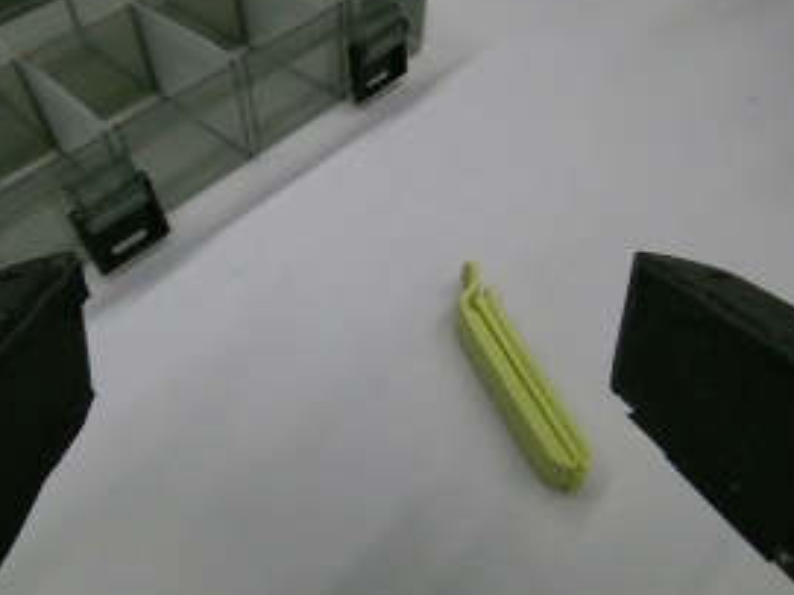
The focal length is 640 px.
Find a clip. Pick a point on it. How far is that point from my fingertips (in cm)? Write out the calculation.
Where the fingertips would meet: at (362, 326), depth ≈ 11.4 cm
Clip: at (522, 388), depth ≈ 15.6 cm
Forward = object depth - fingertip depth = 15.6 - 11.4 = 4.2 cm
Right of the fingertips ≈ 4.3 cm
Down from the fingertips ≈ 1.8 cm
Total distance = √(forward² + right² + down²) = √(4.2² + 4.3² + 1.8²) = 6.3 cm
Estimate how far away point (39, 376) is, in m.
0.082
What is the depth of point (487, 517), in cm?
14.8
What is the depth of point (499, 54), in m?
0.268
